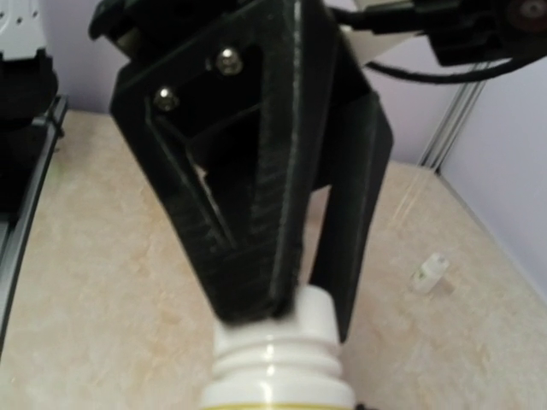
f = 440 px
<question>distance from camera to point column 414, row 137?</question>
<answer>about 89.2 centimeters</answer>
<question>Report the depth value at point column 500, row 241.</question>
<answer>about 74.6 centimeters</answer>
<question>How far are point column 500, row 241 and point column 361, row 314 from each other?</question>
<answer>about 43.2 centimeters</answer>
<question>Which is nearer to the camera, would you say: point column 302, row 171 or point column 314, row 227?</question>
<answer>point column 302, row 171</answer>
